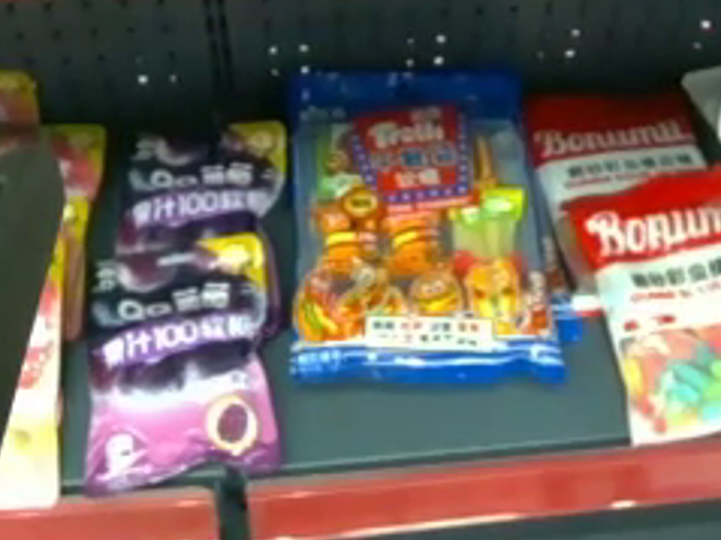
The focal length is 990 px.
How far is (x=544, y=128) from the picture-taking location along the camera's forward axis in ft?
2.335

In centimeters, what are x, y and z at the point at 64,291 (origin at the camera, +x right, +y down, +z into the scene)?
(-18.1, 1.3, 61.5)

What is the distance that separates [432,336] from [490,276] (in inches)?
2.21

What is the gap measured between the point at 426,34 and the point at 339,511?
33.7cm

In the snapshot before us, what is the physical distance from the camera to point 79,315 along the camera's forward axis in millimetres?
623

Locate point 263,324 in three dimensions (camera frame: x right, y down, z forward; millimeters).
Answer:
(-58, 33, 614)

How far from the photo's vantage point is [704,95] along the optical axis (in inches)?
27.43

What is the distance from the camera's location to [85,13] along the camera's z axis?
2.181 feet

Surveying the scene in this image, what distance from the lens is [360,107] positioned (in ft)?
2.241

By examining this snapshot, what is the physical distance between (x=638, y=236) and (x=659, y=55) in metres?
0.172

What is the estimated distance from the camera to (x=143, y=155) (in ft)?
2.245

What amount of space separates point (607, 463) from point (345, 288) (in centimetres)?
18.7

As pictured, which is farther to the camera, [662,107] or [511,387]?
[662,107]

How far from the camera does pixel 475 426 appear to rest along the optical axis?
23.08 inches

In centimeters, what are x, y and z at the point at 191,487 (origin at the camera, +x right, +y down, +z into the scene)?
(-9.4, 12.3, 56.9)

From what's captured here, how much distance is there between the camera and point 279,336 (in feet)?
2.013

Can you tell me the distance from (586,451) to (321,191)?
0.756ft

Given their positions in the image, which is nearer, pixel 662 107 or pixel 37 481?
pixel 37 481

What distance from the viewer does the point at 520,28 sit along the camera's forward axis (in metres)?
0.691

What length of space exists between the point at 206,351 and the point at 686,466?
0.296 meters
